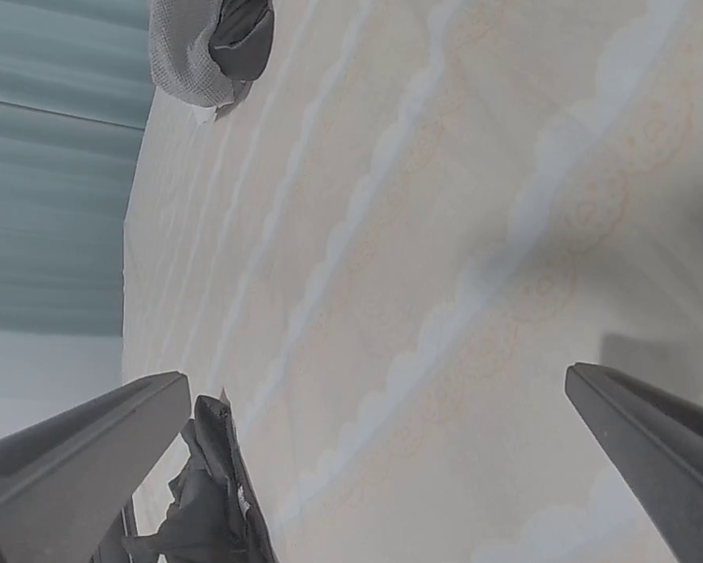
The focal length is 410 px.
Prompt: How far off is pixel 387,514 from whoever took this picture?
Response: 0.174 m.

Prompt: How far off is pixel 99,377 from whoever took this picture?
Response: 2.419 m.

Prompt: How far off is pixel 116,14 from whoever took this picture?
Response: 1.145 m.

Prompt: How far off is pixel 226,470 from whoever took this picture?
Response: 0.331 m.

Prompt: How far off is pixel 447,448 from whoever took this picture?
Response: 0.146 m.

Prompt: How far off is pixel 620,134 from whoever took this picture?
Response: 0.090 m.

